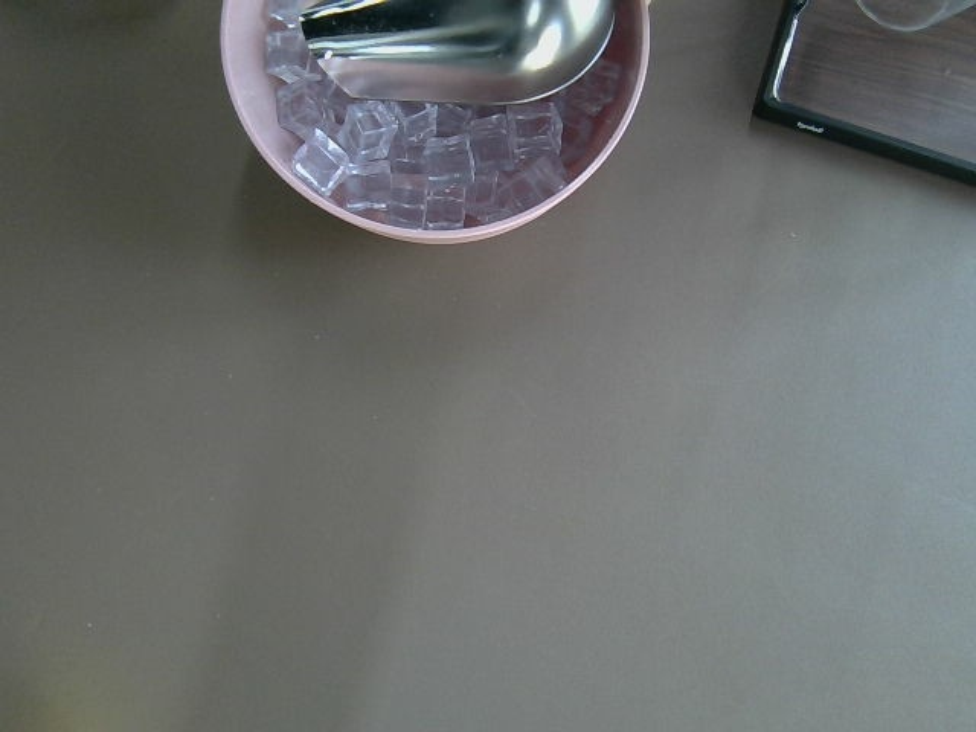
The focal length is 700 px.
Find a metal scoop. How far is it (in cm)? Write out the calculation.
Location: (459, 29)
Endpoints: (313, 52), (601, 52)
Size in the image = 601 − 313 = 288 px
Actual size ≈ 14.1 cm
Distance from the camera = focal length × actual size / size in the image = 700 × 14.1 / 288 = 34.3 cm
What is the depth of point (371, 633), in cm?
39.0
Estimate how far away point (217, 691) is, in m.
0.39
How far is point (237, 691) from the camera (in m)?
0.39
